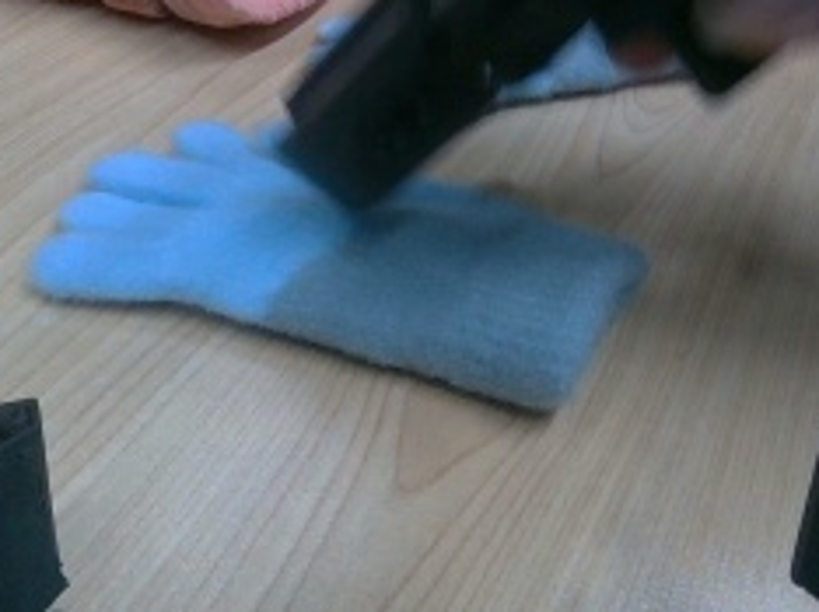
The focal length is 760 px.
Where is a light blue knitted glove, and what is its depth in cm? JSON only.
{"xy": [442, 285], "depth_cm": 16.1}
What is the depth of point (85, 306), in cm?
17.2
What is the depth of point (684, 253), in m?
0.20
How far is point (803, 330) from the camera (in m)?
0.18
